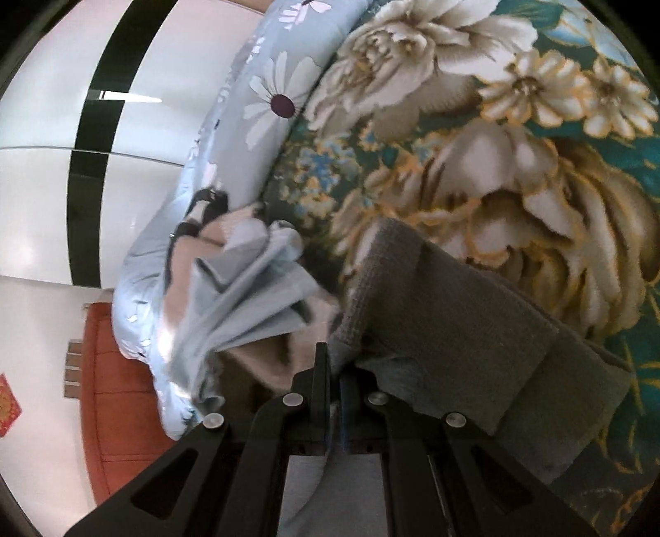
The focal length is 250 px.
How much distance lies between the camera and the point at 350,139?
213 millimetres

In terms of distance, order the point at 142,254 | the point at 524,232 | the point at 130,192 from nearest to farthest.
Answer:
the point at 524,232 < the point at 142,254 < the point at 130,192

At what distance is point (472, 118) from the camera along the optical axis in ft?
0.407

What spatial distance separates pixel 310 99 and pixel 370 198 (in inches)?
8.01

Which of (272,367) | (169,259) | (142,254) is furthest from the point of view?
(142,254)

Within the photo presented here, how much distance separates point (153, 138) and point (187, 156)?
25.8 centimetres

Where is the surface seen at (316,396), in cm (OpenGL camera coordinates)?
(-0.4, -4.1, -8.4)

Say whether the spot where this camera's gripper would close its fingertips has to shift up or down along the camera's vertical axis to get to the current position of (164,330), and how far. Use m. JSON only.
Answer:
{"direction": "down", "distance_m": 0.048}

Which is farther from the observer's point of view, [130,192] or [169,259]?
[130,192]

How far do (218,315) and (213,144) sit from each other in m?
0.425

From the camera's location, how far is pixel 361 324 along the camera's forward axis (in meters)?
0.101

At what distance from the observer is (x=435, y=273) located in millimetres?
105

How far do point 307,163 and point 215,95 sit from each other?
135.2 cm

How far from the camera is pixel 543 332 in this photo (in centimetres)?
8.4

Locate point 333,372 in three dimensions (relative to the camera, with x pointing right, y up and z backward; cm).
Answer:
(0.2, -3.7, -10.1)

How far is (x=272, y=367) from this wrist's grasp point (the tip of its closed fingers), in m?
0.099

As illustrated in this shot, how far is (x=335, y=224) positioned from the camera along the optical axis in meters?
0.221

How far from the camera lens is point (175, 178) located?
4.102 feet

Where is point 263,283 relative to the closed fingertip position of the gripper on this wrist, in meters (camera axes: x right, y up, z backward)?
(-0.054, 0.036, -0.070)

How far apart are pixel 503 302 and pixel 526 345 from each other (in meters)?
0.025

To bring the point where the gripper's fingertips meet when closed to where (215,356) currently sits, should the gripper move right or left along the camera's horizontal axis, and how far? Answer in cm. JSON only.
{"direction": "left", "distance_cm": 9.2}

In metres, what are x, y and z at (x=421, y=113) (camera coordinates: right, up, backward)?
(0.073, 0.132, -0.155)

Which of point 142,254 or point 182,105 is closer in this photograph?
point 142,254

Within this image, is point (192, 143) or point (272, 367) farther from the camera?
point (192, 143)

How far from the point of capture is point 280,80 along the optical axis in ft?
0.848

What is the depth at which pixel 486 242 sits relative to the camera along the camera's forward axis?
121mm

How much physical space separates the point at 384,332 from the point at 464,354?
40 millimetres
